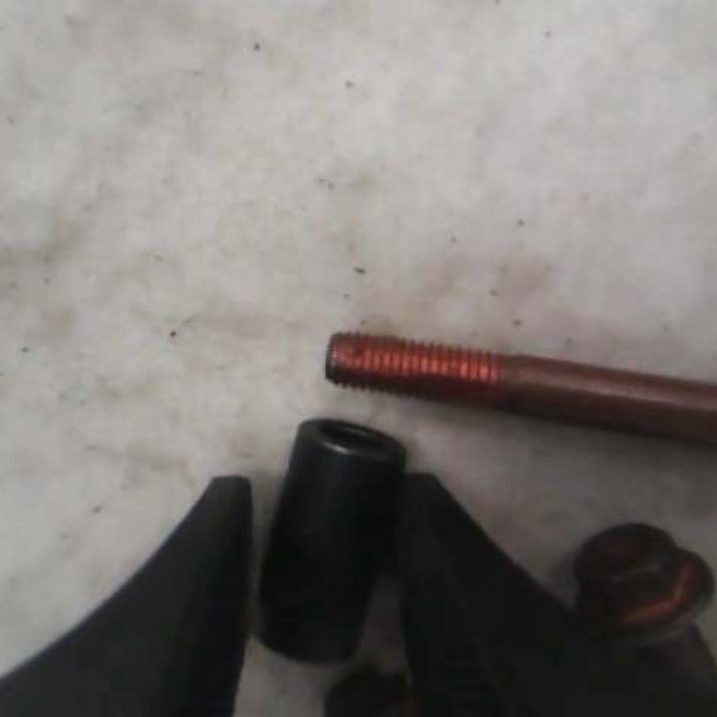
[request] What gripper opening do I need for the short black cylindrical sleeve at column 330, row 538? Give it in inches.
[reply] To grasp the short black cylindrical sleeve at column 330, row 538, the gripper must open about 0.7 inches.
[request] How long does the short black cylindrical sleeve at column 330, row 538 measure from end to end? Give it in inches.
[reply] The length of the short black cylindrical sleeve at column 330, row 538 is about 1.4 inches.
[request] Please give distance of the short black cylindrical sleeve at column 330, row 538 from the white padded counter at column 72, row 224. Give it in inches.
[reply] Between the short black cylindrical sleeve at column 330, row 538 and the white padded counter at column 72, row 224, the distance is 2.6 inches.
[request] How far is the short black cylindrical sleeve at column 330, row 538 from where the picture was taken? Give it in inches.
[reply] In camera coordinates, the short black cylindrical sleeve at column 330, row 538 has a depth of 4.3 inches.
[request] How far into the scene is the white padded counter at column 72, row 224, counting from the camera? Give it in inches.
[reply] From the lens, the white padded counter at column 72, row 224 is about 4.9 inches away.
